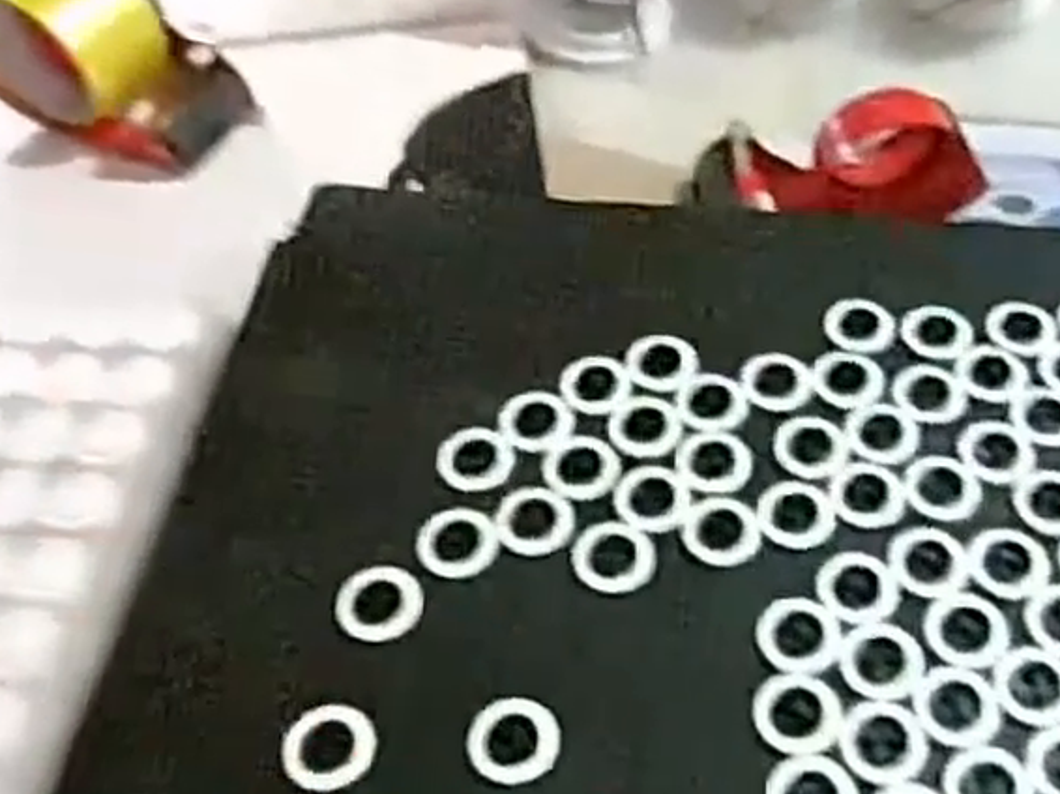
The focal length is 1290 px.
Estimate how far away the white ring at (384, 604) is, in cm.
45.9
